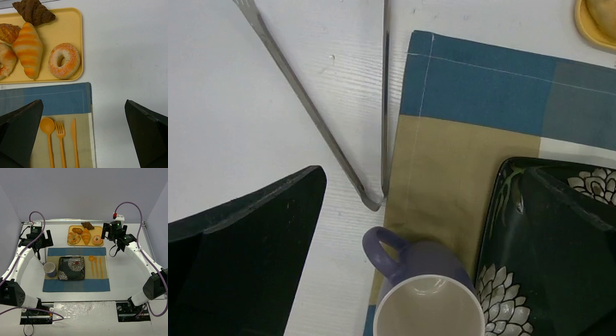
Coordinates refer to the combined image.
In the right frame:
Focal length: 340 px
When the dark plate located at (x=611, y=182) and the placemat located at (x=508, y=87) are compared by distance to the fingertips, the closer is the placemat.
